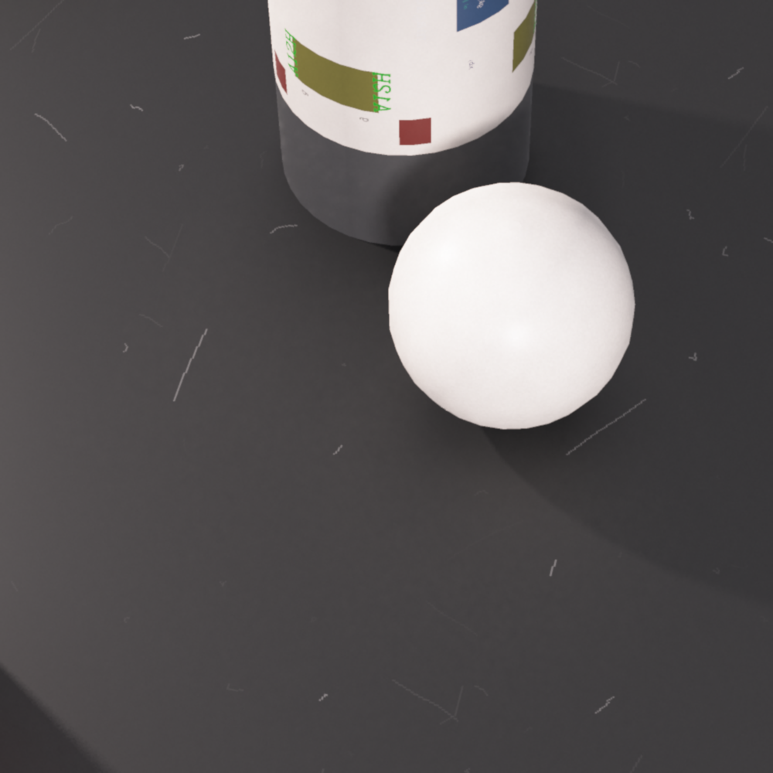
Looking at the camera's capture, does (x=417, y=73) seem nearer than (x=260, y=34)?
Yes

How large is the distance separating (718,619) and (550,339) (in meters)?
0.086

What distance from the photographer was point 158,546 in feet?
1.961

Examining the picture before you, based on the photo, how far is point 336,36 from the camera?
59.4 cm

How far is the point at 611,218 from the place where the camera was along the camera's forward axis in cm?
66.3

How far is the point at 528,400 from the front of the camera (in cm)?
58.1

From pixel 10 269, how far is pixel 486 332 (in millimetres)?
163

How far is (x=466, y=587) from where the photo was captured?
0.588 meters

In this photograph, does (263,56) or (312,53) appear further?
(263,56)

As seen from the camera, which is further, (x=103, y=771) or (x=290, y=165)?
(x=290, y=165)

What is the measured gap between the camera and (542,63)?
701 mm

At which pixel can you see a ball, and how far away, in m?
(511, 305), 0.568 m

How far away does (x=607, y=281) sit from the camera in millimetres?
579

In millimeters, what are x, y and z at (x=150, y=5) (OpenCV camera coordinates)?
(-77, -124, 720)

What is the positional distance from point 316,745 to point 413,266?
0.418ft

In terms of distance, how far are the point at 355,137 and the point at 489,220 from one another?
0.065 m

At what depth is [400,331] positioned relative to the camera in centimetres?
58.9

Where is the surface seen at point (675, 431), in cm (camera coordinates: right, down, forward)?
(8.0, 1.3, 61.7)
